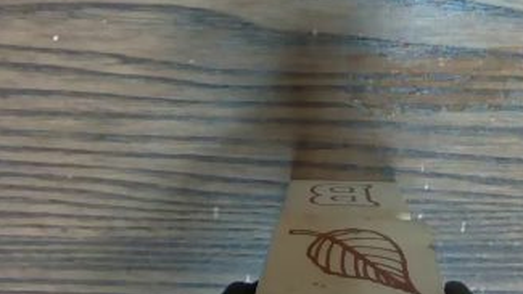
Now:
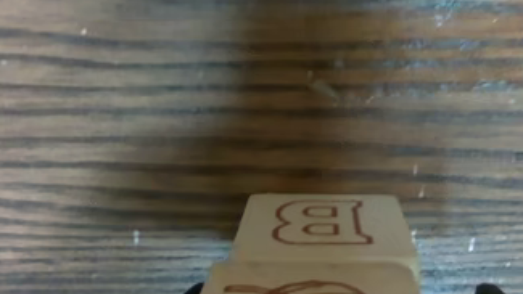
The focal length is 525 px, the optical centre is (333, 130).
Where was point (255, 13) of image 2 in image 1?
[311, 52]
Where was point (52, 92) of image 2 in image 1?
[165, 103]
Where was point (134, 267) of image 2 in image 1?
[212, 235]
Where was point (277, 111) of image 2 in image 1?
[324, 122]
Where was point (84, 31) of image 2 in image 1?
[191, 61]
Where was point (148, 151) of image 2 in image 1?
[230, 148]
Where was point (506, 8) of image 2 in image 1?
[488, 54]
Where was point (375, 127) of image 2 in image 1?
[394, 136]
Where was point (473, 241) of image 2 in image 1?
[464, 224]
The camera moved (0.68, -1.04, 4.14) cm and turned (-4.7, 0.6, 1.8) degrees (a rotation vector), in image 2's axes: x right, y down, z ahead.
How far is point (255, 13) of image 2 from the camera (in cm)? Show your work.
In image 1: (311, 52)
Lens distortion: small
Corrected for the turn = (311, 52) rotated by (4.7, -0.6, -1.8) degrees = (302, 8)
Disparity in x = 302 − 255 = 47 px
Pixels from centre = 302 − 333 = -31 px
Depth = (focal length × move right − pixels from centre × move ahead) / disparity = (525 × 0.68 − (-31) × 4.14) / 47 = (357 − (-128.34)) / 47 = 485.34 / 47 = 10.3 cm
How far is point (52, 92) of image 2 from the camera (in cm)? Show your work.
In image 1: (165, 103)
Lens distortion: small
Corrected for the turn = (165, 103) rotated by (4.7, -0.6, -1.8) degrees = (156, 65)
Disparity in x = 156 − 52 = 104 px
Pixels from centre = 156 − 333 = -177 px
Depth = (focal length × move right − pixels from centre × move ahead) / disparity = (525 × 0.68 − (-177) × 4.14) / 104 = (357 − (-732.78)) / 104 = 1089.78 / 104 = 10.5 cm
